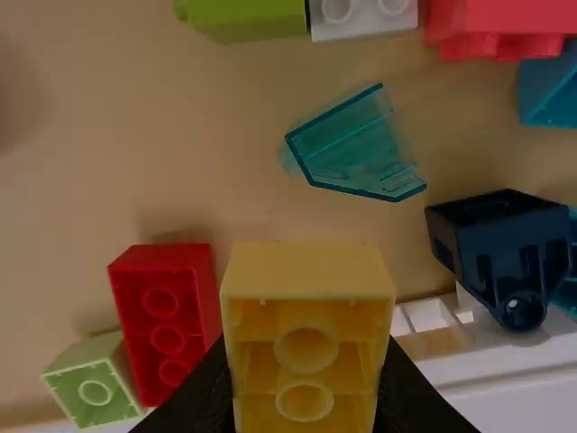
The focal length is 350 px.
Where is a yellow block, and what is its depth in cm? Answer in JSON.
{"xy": [306, 271], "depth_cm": 7.1}
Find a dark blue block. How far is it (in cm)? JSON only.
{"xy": [500, 253], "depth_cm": 10.7}
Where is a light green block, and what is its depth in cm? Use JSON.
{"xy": [93, 383], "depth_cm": 14.7}
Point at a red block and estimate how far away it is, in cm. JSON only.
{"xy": [167, 316], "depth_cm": 12.8}
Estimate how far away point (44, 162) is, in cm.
13.6
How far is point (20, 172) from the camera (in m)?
0.138
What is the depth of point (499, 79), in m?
0.118
